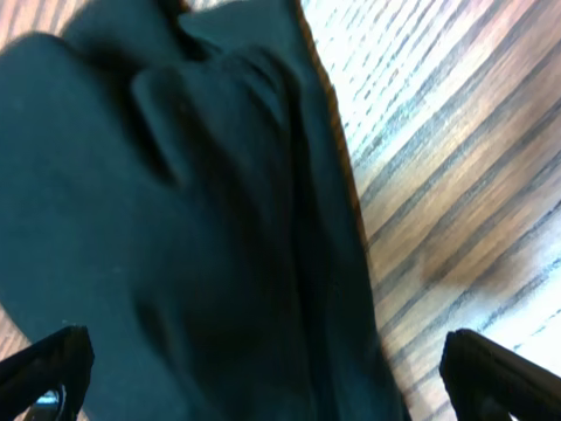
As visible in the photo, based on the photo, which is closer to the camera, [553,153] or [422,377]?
[553,153]

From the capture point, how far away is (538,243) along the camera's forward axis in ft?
0.34

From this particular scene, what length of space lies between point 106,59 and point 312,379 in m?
0.13

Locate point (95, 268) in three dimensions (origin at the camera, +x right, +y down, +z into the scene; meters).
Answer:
(-0.061, 0.019, 0.122)

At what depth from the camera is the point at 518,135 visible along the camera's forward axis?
0.10 metres

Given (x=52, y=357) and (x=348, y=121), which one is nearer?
(x=52, y=357)

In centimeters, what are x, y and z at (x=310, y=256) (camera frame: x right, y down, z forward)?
(0.9, 1.5, 12.1)

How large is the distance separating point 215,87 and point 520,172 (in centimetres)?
8.6

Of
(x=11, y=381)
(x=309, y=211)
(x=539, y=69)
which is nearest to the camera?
(x=11, y=381)

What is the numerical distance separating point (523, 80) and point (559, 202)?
3.3cm

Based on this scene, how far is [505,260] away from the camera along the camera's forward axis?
0.11 m

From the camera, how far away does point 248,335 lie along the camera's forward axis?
12.0 cm

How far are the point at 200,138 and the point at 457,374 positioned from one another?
0.295 ft

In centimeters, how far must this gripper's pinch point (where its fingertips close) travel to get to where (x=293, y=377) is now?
3.8

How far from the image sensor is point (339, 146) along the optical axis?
115mm

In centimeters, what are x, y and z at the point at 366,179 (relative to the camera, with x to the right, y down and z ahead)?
(2.6, -0.9, 11.5)

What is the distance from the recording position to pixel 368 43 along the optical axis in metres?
0.10

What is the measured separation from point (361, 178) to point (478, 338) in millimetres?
53

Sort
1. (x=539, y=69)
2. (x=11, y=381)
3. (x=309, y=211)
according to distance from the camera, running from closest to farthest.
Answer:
(x=11, y=381), (x=539, y=69), (x=309, y=211)

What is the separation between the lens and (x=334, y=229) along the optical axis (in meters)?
0.12

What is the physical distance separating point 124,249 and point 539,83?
122 millimetres

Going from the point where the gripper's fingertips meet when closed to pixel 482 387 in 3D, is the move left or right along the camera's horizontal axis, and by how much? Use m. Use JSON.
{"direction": "right", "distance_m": 0.046}

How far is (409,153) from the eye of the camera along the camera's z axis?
109 mm

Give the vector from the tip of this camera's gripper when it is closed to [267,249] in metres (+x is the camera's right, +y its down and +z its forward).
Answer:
(0.000, -0.022, 0.022)

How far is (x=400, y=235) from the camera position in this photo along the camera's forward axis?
0.12m

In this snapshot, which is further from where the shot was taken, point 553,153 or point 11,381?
point 553,153

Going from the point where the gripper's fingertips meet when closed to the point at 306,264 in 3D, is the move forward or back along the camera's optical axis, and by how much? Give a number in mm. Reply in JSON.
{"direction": "forward", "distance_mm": 27}
